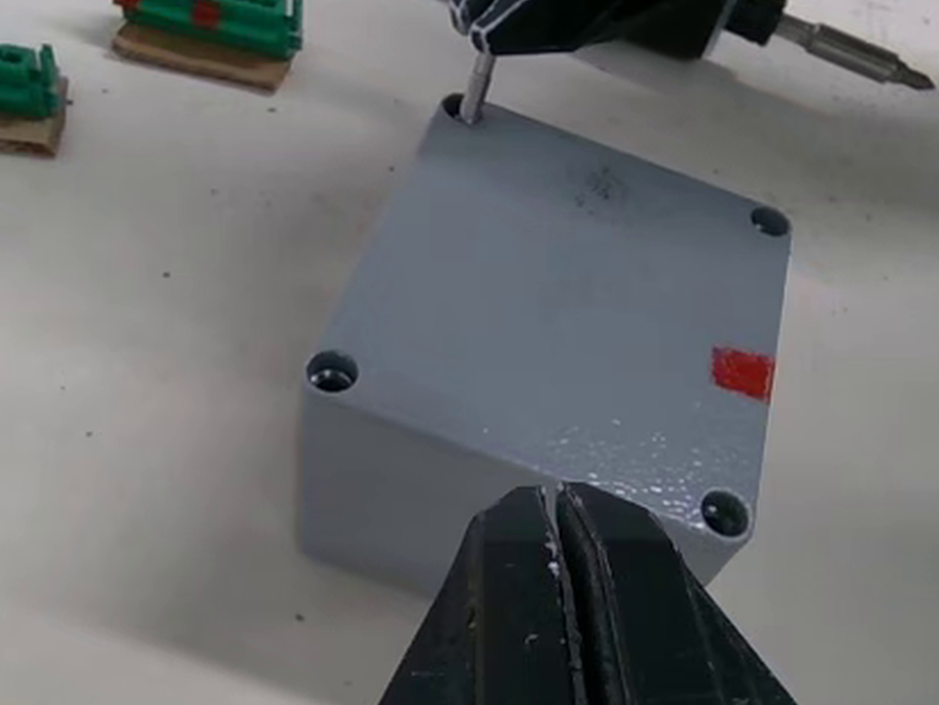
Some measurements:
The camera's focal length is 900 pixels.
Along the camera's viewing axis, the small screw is 15.7 cm out.
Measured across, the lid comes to 6.9 cm.
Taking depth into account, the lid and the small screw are 5.1 cm apart.
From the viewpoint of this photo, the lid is 14.3 cm away.
